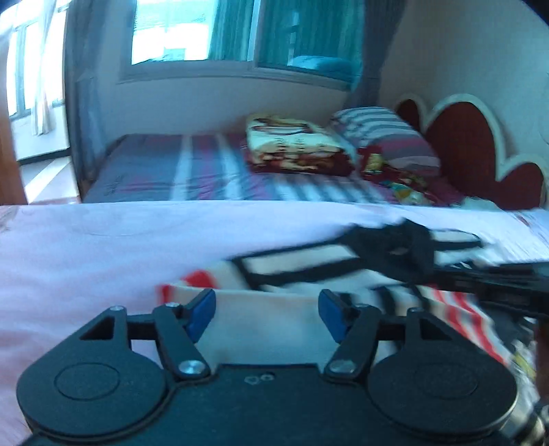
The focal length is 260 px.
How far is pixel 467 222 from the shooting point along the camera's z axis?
386mm

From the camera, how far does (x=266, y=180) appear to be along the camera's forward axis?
1.033 meters

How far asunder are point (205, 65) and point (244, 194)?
39.80 inches

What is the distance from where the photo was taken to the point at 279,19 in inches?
50.49

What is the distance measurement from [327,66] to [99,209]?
1.997 m

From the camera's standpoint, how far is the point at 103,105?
1190 mm

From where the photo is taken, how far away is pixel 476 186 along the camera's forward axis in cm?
109.0

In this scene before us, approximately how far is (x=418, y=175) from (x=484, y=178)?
441 mm

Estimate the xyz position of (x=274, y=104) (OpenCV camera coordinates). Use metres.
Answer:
(0.039, -0.844, 1.508)

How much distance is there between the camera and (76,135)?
1.130 m

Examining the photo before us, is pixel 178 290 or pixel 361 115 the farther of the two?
pixel 361 115

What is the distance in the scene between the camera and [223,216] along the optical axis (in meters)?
0.297

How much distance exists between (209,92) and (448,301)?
1591mm

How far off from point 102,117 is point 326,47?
1679mm

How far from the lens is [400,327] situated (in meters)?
0.084

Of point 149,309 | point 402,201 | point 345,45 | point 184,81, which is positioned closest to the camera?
point 149,309

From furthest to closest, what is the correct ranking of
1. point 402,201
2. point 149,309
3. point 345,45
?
point 345,45 > point 402,201 > point 149,309

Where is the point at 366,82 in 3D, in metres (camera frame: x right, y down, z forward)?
(0.701, -1.088, 1.496)

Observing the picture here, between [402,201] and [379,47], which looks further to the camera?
[379,47]

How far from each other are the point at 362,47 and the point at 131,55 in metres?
1.521

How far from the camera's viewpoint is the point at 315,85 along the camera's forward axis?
4.941 ft

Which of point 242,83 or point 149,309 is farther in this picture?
point 242,83

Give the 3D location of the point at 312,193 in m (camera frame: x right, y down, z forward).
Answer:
(0.172, -0.160, 0.984)
